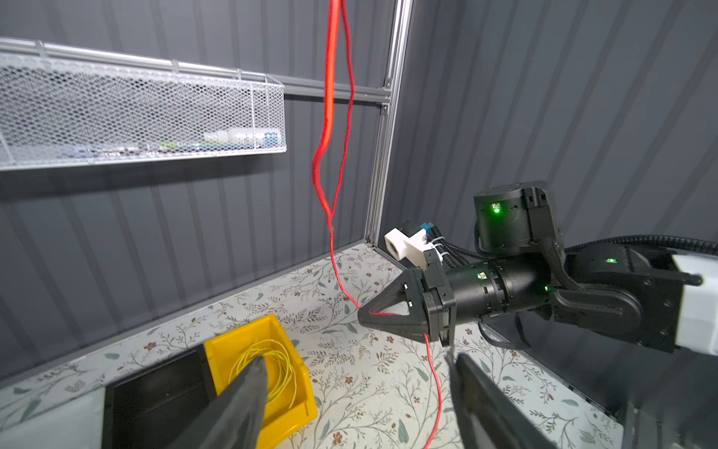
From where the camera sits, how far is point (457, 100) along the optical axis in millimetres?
612

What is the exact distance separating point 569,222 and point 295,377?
1.917 ft

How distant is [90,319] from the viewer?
48.6cm

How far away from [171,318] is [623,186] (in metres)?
0.911

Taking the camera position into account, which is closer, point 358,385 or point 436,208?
point 358,385

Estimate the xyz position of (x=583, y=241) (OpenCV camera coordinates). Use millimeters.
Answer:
(440, 30, 493)

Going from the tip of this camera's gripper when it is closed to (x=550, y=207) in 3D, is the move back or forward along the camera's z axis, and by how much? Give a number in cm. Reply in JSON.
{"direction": "forward", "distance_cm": 13.3}

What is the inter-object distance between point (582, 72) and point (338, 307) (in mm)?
652

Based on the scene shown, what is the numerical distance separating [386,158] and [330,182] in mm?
206

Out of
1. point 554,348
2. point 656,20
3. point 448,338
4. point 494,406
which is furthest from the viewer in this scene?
point 554,348

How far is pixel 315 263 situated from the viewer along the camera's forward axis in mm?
766

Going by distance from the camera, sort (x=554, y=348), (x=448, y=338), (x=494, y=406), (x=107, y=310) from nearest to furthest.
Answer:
(x=494, y=406), (x=448, y=338), (x=107, y=310), (x=554, y=348)

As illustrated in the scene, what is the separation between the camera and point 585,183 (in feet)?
1.546

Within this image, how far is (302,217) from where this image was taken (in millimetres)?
729

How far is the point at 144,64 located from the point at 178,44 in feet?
0.219

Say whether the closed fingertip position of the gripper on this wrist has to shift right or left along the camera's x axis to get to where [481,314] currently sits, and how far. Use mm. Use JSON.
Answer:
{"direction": "right", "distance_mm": 127}

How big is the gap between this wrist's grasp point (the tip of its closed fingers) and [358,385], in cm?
44.2

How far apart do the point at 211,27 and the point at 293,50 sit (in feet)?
0.507

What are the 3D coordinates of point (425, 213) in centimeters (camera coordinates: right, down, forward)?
(19.9, -3.2, 76.0)

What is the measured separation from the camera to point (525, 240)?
0.237 m

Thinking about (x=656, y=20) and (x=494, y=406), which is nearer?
(x=494, y=406)

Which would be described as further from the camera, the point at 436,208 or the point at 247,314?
the point at 436,208

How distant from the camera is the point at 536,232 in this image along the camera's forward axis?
23.3 centimetres

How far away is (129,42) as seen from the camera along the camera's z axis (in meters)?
0.380

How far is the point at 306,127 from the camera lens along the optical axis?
62.7 centimetres

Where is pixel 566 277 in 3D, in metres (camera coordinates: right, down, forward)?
(0.187, 0.044, 0.227)

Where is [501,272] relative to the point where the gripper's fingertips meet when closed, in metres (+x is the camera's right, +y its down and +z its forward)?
(0.147, -0.005, 0.163)
